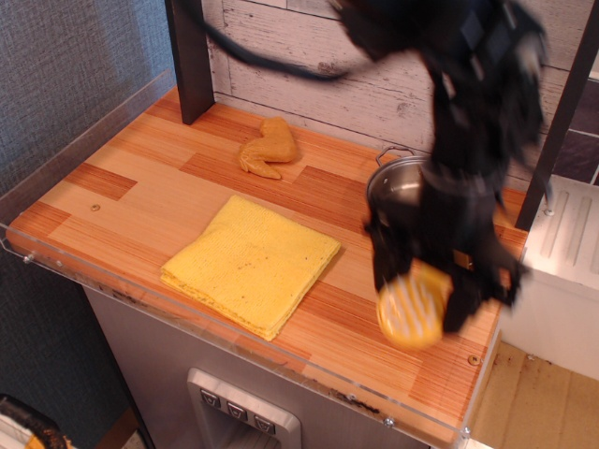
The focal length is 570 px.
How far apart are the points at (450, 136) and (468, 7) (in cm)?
7.6
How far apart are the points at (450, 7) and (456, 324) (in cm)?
20.3
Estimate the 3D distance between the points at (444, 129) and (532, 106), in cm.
4.1
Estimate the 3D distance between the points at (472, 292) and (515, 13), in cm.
14.9
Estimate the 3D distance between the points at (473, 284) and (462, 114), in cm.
9.8
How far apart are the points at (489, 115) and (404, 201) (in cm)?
8.8
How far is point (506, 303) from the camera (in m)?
0.312
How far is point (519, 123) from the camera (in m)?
0.266
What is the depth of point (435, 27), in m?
0.186
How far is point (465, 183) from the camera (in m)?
0.283
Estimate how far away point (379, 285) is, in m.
0.367
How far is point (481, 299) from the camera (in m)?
0.324
